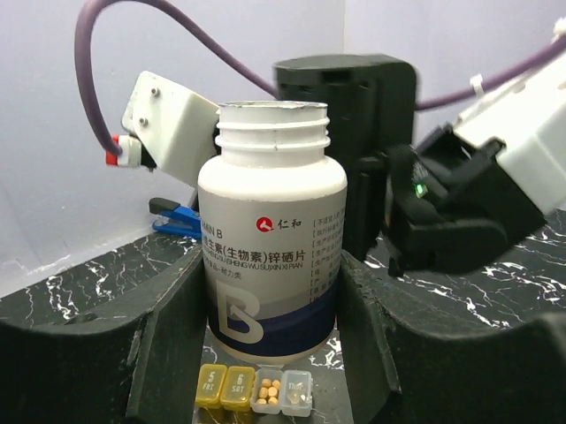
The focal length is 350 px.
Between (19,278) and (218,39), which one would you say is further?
(218,39)

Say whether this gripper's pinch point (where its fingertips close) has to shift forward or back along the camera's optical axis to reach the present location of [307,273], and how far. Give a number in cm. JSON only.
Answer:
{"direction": "back", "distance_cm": 4.1}

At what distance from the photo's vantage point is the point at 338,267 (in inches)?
4.80

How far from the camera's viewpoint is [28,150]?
531 mm

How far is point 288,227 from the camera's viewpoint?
0.100 meters

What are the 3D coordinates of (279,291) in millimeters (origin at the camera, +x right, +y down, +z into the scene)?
(1, 24, 108)

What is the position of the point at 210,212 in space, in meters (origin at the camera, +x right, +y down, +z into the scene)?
(-0.020, -0.001, 0.107)

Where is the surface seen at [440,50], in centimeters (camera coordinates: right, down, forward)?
(33.7, -33.6, 70.4)

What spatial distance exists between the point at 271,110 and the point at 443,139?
6.26 inches

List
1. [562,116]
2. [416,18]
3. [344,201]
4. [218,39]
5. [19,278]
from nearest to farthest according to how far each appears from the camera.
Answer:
1. [344,201]
2. [562,116]
3. [19,278]
4. [218,39]
5. [416,18]

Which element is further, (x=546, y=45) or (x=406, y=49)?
(x=406, y=49)

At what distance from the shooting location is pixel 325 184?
0.336ft

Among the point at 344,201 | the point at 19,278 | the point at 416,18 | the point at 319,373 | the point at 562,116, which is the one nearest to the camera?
the point at 344,201

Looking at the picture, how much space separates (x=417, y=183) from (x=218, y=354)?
309 millimetres

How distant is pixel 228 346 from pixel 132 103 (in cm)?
17.8

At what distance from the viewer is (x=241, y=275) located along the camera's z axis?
10.7cm

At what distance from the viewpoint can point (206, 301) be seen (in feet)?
0.424

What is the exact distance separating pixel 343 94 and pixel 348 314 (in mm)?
102

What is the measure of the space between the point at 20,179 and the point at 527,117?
0.639 m

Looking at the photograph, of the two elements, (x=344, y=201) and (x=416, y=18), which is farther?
(x=416, y=18)

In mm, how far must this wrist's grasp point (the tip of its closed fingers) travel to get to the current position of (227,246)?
46

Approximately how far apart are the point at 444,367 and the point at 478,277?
495 mm

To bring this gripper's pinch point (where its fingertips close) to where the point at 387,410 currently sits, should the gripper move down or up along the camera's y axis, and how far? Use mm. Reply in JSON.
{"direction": "down", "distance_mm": 24}

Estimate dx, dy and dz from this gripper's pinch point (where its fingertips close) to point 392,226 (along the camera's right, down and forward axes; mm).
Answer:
(68, -12, 49)

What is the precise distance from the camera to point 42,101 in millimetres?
523

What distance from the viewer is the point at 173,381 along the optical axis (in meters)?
0.095

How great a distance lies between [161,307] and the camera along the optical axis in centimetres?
8.5
